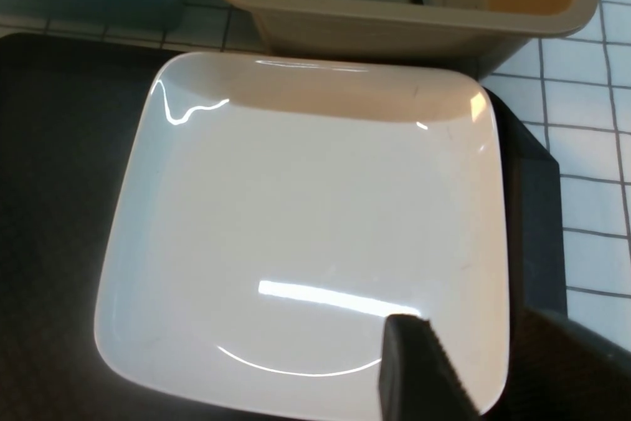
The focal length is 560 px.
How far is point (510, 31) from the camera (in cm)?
32.9
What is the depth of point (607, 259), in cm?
36.0
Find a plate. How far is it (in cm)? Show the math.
Pixel: (310, 220)
Edge pixels: (113, 224), (506, 254)
Size in pixels = √((506 − 113)² + (254 − 224)²) = 394 px
Physical size ≈ 24.7 cm
Depth = focal length × physical size ÷ size in pixels = 560 × 24.7 ÷ 394 = 35.1 cm
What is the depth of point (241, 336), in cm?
34.1
